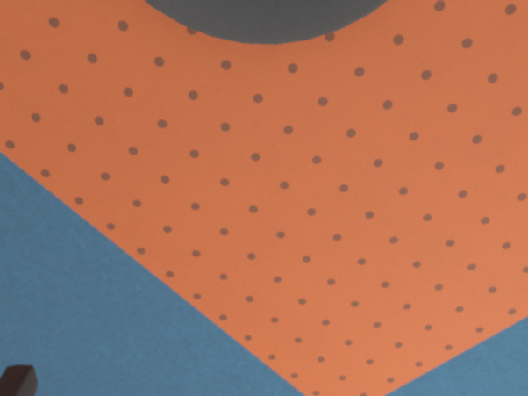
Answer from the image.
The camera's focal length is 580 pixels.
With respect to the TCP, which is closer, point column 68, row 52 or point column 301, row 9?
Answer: Point column 301, row 9
